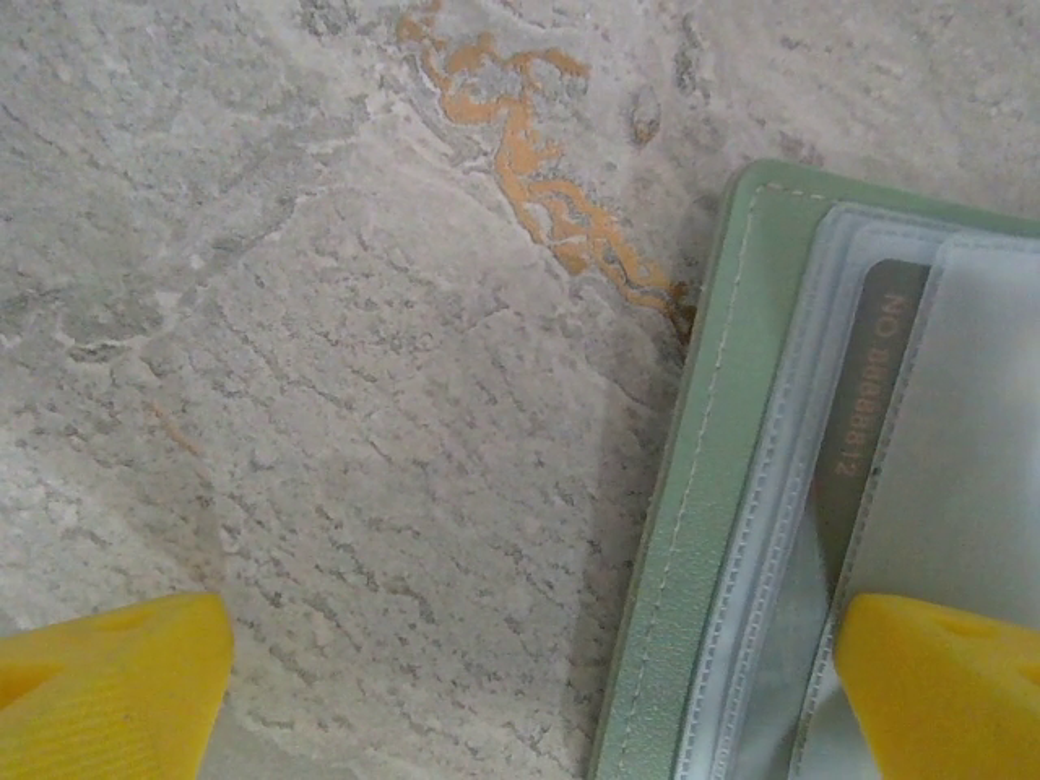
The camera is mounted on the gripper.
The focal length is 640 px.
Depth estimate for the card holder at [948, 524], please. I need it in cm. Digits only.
9.4
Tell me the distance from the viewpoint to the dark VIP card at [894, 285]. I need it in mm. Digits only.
89
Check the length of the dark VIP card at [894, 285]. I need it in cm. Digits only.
4.2
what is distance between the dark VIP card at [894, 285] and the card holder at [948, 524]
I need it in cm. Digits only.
3.7
